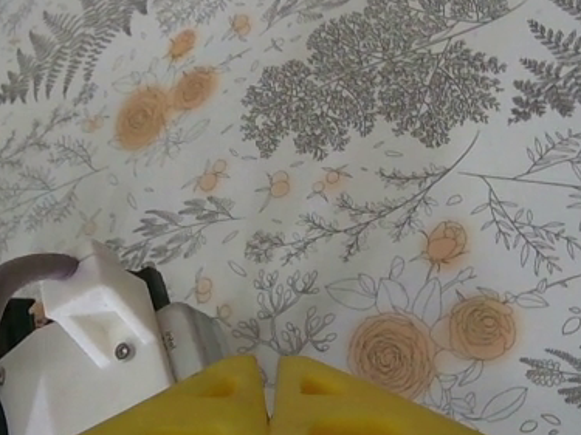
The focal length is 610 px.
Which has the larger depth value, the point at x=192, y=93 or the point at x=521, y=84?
the point at x=192, y=93
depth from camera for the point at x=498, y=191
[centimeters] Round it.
27 centimeters
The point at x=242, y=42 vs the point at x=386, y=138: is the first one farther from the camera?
yes
